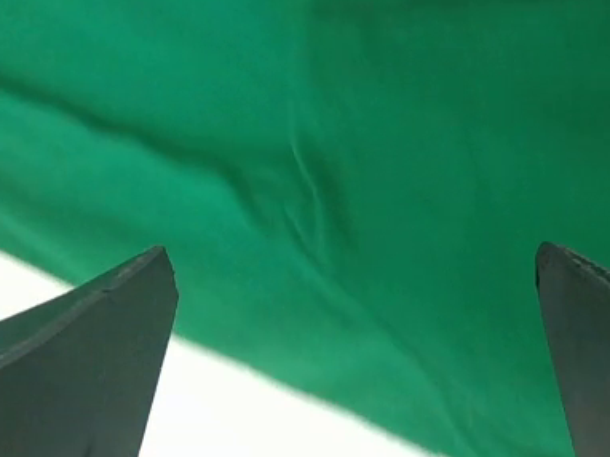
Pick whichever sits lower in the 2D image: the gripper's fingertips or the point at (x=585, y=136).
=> the gripper's fingertips
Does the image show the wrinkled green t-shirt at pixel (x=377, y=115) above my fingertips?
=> yes
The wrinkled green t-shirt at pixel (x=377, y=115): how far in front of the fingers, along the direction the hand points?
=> approx. 8.5 centimetres
